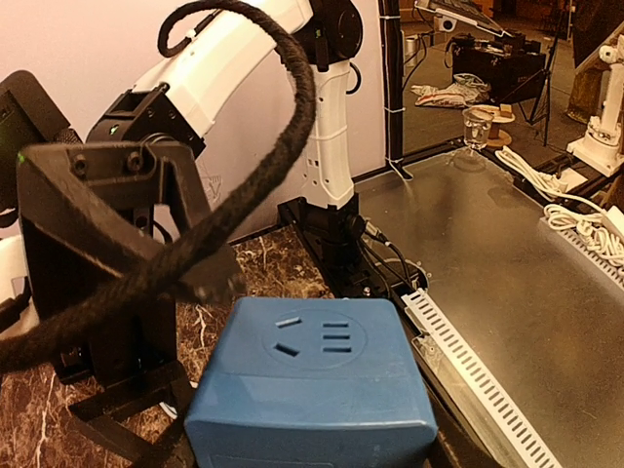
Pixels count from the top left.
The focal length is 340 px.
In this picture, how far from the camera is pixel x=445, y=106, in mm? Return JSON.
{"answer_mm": 2764}
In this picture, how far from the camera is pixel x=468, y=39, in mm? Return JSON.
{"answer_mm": 2899}
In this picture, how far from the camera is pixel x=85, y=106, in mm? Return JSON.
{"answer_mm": 461}
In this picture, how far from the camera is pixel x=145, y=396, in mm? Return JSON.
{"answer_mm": 141}
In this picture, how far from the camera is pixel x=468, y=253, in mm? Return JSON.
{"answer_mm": 545}
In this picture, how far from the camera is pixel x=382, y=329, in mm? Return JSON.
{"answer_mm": 97}
